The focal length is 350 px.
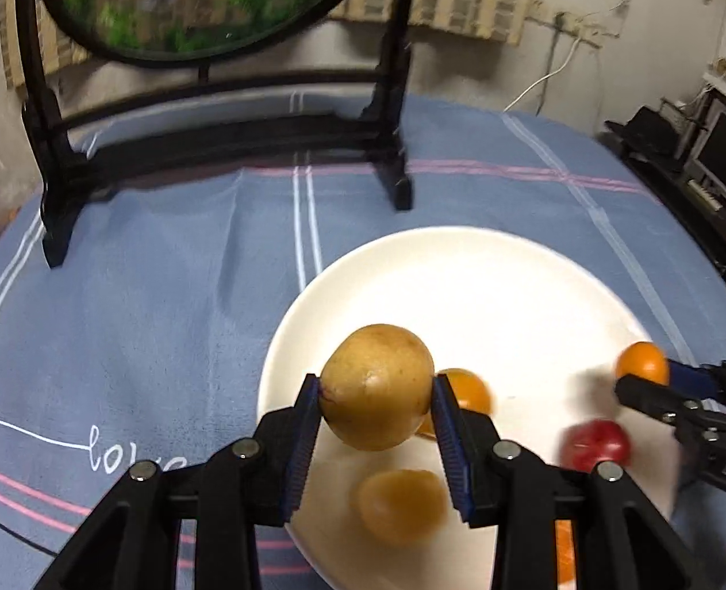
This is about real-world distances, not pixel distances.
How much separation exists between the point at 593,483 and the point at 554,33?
1.19m

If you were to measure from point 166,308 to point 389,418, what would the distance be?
175 mm

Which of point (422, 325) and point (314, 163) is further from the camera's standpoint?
point (314, 163)

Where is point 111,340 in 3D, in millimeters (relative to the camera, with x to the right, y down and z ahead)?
(-168, 31, 190)

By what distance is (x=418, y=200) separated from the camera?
317mm

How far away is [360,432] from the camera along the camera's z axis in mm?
114

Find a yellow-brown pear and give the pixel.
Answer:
(377,387)

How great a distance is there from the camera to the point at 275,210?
291 millimetres

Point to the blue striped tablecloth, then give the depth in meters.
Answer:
[156,295], 0.217 meters

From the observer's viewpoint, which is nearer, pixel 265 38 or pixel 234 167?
pixel 265 38

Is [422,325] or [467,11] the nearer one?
[422,325]

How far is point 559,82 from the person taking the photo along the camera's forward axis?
2.811 ft

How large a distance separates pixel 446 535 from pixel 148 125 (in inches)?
21.23

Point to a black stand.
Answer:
(237, 117)

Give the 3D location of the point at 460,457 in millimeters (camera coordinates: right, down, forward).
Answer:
(24, 40, 79)

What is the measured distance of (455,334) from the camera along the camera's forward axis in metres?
0.21

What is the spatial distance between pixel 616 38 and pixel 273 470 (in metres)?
1.41

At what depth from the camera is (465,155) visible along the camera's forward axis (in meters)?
0.37

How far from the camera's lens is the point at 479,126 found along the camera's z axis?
1.383 feet

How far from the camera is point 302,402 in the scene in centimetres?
10.1
